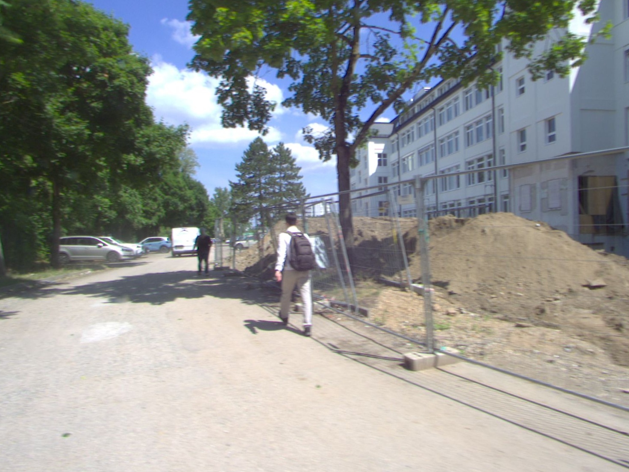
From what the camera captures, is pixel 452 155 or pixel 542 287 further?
pixel 452 155

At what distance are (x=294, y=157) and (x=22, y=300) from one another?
6223 centimetres

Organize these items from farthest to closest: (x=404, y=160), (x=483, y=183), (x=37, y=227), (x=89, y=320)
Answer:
(x=404, y=160) > (x=483, y=183) > (x=37, y=227) > (x=89, y=320)

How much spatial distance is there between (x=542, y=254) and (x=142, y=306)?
9099 mm

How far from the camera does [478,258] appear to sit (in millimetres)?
10293

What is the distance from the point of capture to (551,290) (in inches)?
351

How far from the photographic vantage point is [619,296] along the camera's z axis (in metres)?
8.79

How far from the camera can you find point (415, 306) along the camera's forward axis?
7.48 meters

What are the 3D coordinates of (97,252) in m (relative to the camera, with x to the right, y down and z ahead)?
(-13.06, 0.96, 25.96)

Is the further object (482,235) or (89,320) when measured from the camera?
(482,235)

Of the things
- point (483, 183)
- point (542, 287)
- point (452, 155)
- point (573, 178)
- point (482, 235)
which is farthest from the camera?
point (452, 155)

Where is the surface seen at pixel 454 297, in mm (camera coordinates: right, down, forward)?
(2985, 1268, 8829)

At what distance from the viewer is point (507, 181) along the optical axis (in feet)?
128

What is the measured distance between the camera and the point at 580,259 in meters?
10.1

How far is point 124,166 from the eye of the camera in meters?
18.8

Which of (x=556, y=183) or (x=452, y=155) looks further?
(x=452, y=155)

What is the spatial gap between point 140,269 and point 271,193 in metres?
51.8

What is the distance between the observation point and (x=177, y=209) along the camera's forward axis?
5496cm

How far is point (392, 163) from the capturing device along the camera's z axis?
70.9 m

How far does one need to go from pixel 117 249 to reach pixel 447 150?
39695 mm

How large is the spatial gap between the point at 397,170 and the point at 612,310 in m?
63.9

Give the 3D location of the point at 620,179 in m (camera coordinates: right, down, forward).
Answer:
(20.46, -3.64, 27.22)

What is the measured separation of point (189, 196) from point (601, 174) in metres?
46.5
